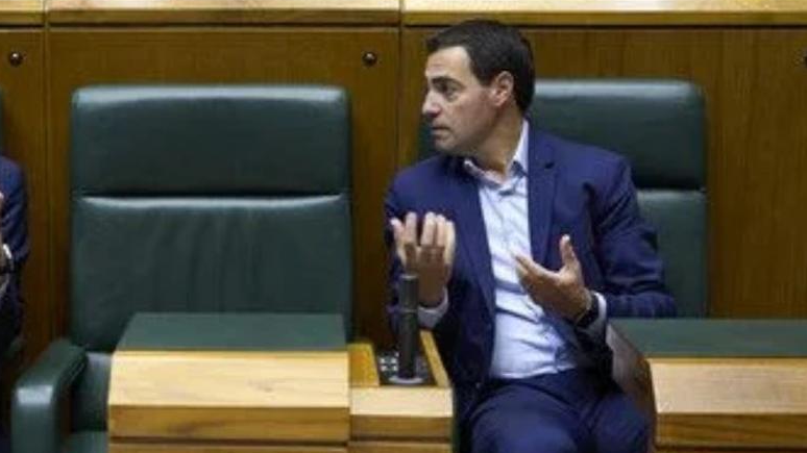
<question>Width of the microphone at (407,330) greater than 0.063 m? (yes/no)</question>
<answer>no</answer>
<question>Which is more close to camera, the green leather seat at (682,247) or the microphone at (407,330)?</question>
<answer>the microphone</answer>
